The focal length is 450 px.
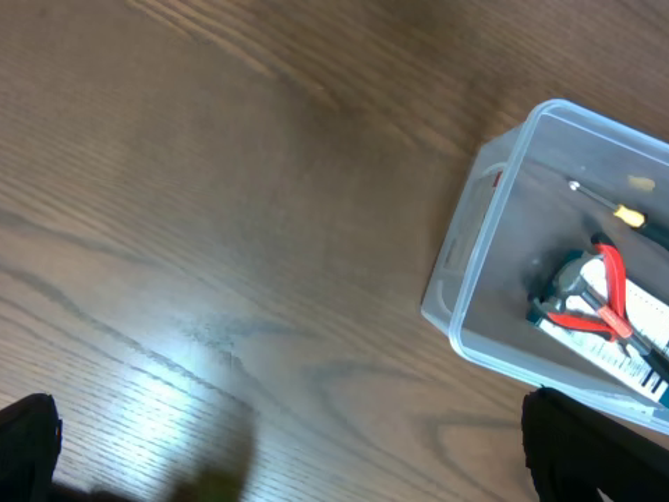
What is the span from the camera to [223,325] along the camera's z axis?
37.4 cm

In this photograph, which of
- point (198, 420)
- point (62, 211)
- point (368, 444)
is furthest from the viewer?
point (368, 444)

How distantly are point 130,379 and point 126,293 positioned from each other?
7.2cm

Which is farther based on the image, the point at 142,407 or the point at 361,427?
the point at 361,427

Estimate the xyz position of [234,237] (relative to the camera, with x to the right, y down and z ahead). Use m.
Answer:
(-0.083, -0.011, 0.373)

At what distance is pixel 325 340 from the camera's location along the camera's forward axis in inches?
15.28

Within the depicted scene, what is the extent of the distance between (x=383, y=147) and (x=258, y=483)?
12.12 inches

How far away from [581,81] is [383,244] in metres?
0.231

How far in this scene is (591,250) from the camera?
42.0 cm

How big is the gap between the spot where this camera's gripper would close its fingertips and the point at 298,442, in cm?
32.2

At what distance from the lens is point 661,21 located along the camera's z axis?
1.397ft

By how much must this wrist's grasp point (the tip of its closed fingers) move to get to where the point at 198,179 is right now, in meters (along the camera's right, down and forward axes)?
(-0.105, -0.093, 0.271)

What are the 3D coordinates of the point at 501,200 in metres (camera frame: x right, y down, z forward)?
(0.108, -0.033, 0.303)

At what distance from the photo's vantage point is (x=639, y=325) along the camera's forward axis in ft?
1.320

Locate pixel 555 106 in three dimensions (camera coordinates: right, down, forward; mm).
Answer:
(144, -94, 304)

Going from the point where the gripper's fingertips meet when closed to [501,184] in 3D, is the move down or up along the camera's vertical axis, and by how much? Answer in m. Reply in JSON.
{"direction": "up", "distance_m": 0.077}

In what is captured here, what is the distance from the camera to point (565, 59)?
41.3 centimetres

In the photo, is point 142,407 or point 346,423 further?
point 346,423

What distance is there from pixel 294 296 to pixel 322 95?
0.170 meters

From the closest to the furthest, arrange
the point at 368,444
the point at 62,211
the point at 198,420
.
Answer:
the point at 62,211
the point at 198,420
the point at 368,444

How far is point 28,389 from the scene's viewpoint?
351 mm

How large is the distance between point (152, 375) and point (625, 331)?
393mm

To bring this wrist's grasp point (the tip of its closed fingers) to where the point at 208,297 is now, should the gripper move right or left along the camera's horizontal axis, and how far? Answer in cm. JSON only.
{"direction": "left", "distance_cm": 9.8}

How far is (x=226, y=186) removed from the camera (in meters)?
0.370

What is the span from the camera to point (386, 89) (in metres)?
0.388

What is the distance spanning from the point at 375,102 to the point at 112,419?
1.132 feet
